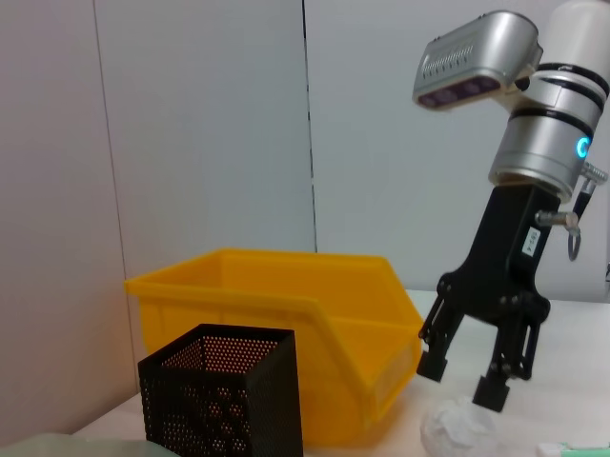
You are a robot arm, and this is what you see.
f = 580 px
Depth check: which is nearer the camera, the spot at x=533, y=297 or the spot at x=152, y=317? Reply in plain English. It's the spot at x=533, y=297.
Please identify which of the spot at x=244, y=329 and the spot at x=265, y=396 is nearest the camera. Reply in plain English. The spot at x=265, y=396 is in front.
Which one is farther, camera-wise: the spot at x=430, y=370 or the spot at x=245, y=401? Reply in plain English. The spot at x=430, y=370 sits farther back.
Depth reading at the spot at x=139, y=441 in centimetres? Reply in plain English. It's 35.0 cm away.
